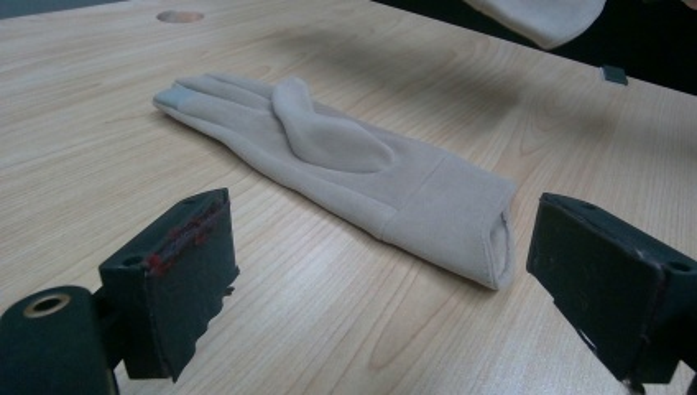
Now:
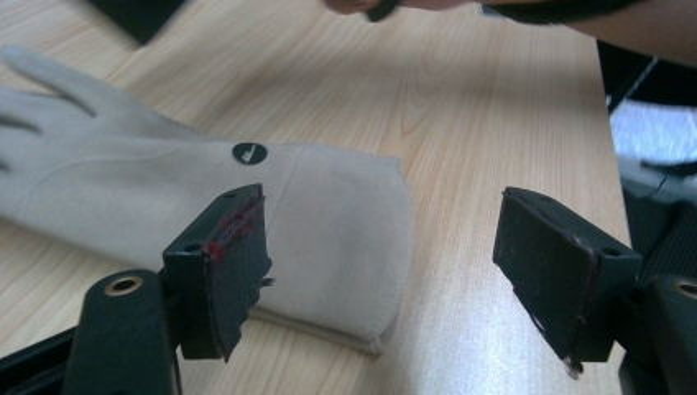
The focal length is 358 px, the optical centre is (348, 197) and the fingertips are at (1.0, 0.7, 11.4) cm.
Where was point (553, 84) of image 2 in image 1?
[674, 144]
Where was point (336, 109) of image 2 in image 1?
[463, 125]
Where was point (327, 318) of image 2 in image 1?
[448, 262]
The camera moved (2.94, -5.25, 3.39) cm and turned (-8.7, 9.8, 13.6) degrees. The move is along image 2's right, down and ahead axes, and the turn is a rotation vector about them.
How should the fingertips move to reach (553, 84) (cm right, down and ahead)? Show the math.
In image 1: (674, 144)
Lens distortion: small
Without the rotation = (674, 144) rotated by (8.7, -9.8, -13.6) degrees = (564, 34)
Disparity in y = 34 − 84 = -50 px
Pixels from centre = 34 − 197 = -163 px
Depth = (focal length × move down − pixels from centre × move ahead) ÷ disparity = (358 × (-5.25) − (-163) × 3.39) ÷ (-50) = (-1879.5 − (-552.57)) ÷ (-50) = -1326.93 ÷ (-50) = 26.5 cm
Right of the camera = (x − centre x) × depth ÷ focal length = (553 − 348) × 26.5 ÷ 358 = 15.2 cm
Down from the camera = (y − centre y) × depth ÷ focal length = (84 − 197) × 26.5 ÷ 358 = -8.4 cm
From the fingertips = (right, down, depth) − fingertips = (15.2, -8.4, 26.5) − (1.0, 0.7, 11.4) = (14.2, -9.1, 15.1) cm
Would closing now pinch that exact spot? no
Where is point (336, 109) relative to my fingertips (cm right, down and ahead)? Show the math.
In image 1: (463, 125)
Lens distortion: small
Without the rotation = (463, 125) rotated by (8.7, -9.8, -13.6) degrees = (376, 52)
Disparity in y = 52 − 109 = -57 px
Pixels from centre = 52 − 197 = -145 px
Depth = (focal length × move down − pixels from centre × move ahead) ÷ disparity = (358 × (-5.25) − (-145) × 3.39) ÷ (-57) = (-1879.5 − (-491.55)) ÷ (-57) = -1387.95 ÷ (-57) = 24.4 cm
Right of the camera = (x − centre x) × depth ÷ focal length = (336 − 348) × 24.4 ÷ 358 = -0.8 cm
Down from the camera = (y − centre y) × depth ÷ focal length = (109 − 197) × 24.4 ÷ 358 = -6.0 cm
From the fingertips = (right, down, depth) − fingertips = (-0.8, -6.0, 24.4) − (1.0, 0.7, 11.4) = (-1.8, -6.7, 13.0) cm
Would closing now pinch that exact spot? no
